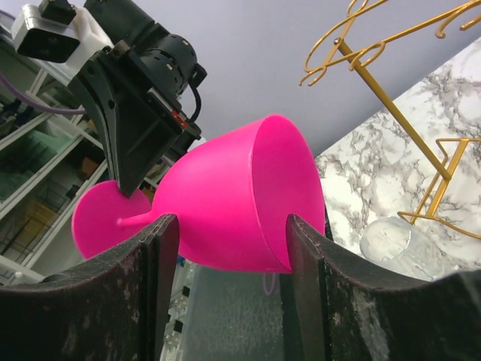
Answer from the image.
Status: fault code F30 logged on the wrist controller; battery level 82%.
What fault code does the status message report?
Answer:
The status message reports fault code F30.
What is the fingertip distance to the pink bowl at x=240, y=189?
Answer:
1.7 centimeters.
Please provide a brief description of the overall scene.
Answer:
A bright pink, goblet-shaped object is held near a black robotic gripper at the left, while two dark gripper fingers extend from the bottom of the view. To the right, a gold-coloured wire rack and a clear, rounded object are on a marble-patterned surface. Shelving is visible in the background at the left.
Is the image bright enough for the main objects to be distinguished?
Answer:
Yes, the scene is sufficiently well lit for the main objects to be distinguished.
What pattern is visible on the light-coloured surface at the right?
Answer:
The surface has a marble-like pattern of veins on a pale background.
